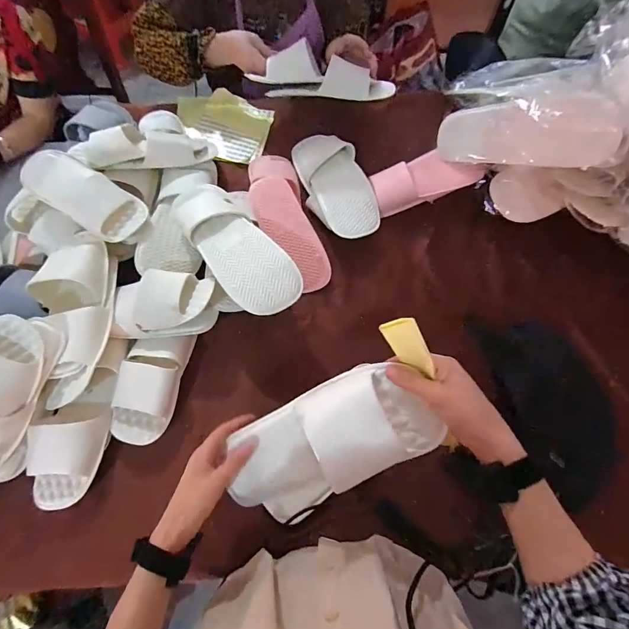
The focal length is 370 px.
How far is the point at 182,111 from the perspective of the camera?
885mm

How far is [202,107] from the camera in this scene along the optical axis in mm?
891

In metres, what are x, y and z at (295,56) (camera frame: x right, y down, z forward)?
(-0.039, -0.508, 0.743)

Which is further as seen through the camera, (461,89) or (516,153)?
(461,89)

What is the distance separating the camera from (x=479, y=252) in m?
0.780

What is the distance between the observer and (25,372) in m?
0.499

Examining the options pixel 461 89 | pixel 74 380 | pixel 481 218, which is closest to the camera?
pixel 74 380

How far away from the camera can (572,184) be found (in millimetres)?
691

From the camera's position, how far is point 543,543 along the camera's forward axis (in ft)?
1.078

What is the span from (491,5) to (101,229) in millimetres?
1368

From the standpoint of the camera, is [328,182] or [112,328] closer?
[112,328]

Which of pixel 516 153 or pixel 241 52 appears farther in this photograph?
pixel 241 52

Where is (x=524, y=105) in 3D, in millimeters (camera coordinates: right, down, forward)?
(346, -346, 644)

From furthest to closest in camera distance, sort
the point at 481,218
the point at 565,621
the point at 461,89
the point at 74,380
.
1. the point at 461,89
2. the point at 481,218
3. the point at 74,380
4. the point at 565,621

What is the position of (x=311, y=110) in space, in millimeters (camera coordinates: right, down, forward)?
(-9, -440, 811)

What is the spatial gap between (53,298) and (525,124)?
860 millimetres

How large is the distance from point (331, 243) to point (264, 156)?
27.5 centimetres

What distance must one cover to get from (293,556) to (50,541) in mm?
382

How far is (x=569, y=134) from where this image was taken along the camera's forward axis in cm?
62.5

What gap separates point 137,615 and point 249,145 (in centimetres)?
83.5

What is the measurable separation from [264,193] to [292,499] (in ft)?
1.723

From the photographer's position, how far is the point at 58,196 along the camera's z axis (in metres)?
0.636

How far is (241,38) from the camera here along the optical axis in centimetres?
75.9
